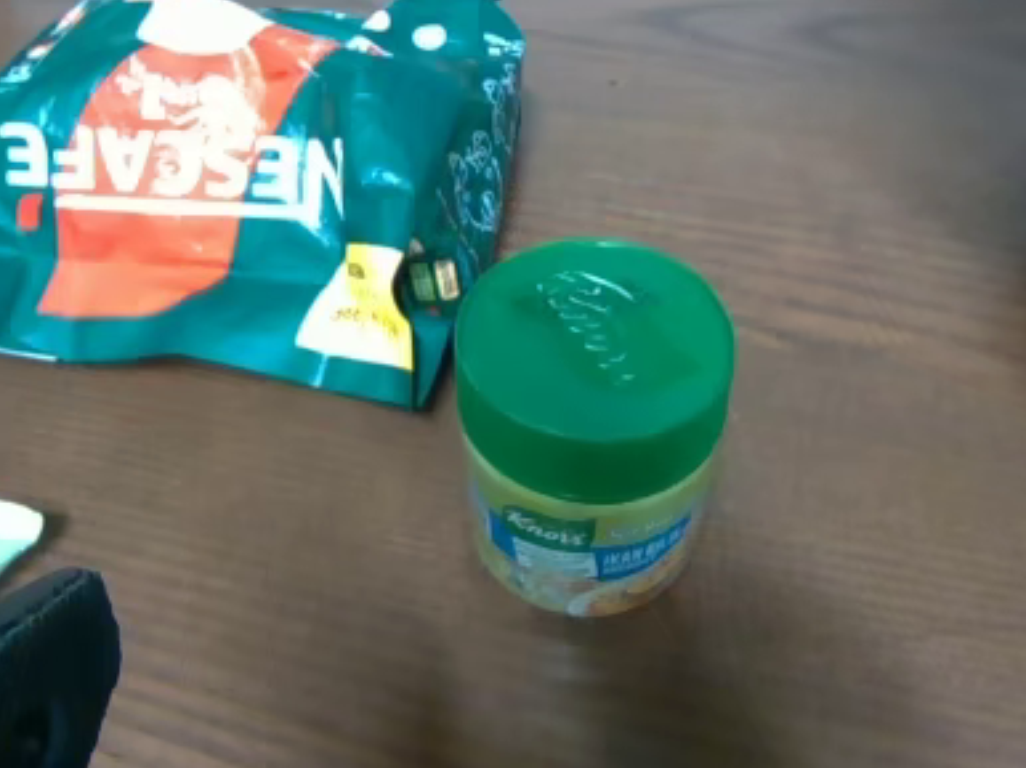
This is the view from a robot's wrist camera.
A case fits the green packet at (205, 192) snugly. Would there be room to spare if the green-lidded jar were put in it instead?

Yes.

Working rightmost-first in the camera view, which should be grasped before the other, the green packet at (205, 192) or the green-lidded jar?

The green-lidded jar.

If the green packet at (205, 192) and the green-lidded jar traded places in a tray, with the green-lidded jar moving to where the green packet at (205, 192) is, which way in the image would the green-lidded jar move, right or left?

Left.

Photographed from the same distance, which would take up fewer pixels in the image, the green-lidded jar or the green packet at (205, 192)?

The green-lidded jar.

